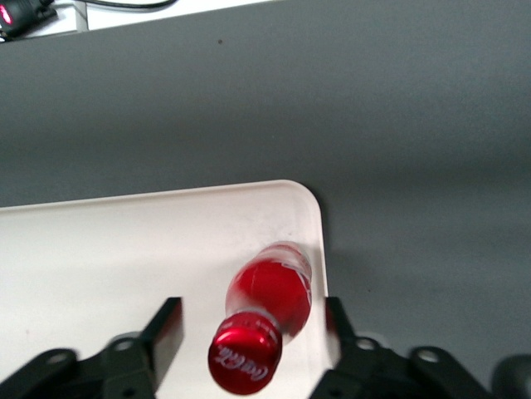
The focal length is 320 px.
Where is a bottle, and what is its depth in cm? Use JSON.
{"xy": [268, 301], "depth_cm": 17.1}
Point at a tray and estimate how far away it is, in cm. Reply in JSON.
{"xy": [91, 266], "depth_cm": 31.0}
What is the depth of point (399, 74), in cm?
28.3
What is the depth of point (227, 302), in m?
0.191
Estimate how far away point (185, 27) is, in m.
0.305
